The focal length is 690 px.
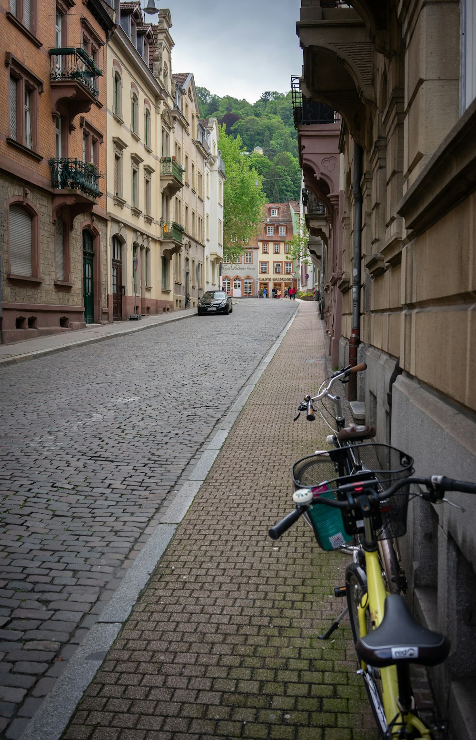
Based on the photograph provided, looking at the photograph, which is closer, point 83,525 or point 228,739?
point 228,739

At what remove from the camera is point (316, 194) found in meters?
21.4

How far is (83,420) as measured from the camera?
10.1m

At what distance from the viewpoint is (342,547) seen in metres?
3.23

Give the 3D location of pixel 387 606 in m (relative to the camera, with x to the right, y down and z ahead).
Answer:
(0.45, 0.72, 2.08)

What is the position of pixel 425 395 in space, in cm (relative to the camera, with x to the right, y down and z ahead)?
(107, 15, 391)

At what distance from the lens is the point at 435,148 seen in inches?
161

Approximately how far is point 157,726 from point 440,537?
1.56m

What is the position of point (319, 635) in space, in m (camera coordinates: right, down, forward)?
(0.47, 1.52, 3.95)

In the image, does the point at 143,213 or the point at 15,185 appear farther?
the point at 143,213

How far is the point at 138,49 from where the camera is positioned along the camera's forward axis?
3412 centimetres

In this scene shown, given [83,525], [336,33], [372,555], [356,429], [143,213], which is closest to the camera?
[372,555]

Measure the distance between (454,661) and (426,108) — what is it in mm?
2987

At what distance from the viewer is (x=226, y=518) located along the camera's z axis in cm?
592

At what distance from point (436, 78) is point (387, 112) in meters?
3.48

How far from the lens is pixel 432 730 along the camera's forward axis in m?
2.12

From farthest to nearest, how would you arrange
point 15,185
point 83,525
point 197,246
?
point 197,246
point 15,185
point 83,525

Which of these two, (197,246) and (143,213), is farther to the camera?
(197,246)

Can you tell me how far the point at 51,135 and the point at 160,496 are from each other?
1932 centimetres

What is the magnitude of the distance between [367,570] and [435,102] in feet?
9.23

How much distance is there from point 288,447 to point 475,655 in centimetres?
555

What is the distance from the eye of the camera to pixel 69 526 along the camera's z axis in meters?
5.81

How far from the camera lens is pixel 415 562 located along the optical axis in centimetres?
375
